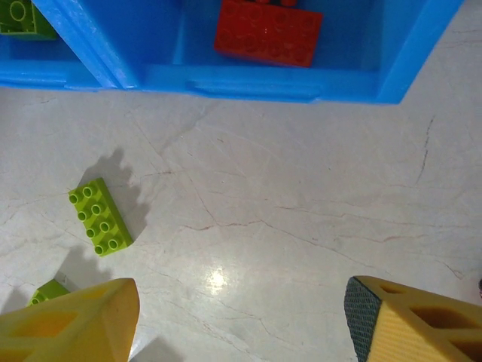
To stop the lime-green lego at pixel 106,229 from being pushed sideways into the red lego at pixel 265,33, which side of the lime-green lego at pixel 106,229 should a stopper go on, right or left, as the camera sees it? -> right
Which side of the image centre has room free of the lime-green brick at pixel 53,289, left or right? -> right
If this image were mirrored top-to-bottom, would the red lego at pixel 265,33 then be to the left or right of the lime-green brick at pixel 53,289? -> right
